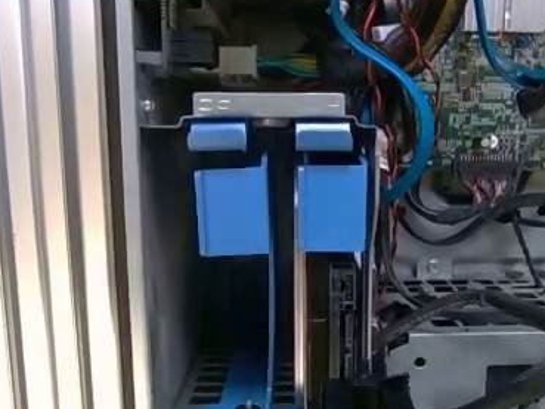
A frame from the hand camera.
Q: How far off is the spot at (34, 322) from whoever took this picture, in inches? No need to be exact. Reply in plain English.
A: The spot at (34, 322) sits 13 in from the camera.
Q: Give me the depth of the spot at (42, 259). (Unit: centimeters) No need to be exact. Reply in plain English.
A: Seen from the camera, the spot at (42, 259) lies at a depth of 34 cm.
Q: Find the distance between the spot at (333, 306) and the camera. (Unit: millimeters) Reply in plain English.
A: The camera sees the spot at (333, 306) at a depth of 184 mm.
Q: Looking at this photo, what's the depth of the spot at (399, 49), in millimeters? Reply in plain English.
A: The z-distance from the camera to the spot at (399, 49) is 248 mm.
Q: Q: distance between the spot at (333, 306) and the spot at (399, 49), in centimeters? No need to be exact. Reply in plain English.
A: The spot at (333, 306) and the spot at (399, 49) sit about 12 cm from each other.
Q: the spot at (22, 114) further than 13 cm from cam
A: yes
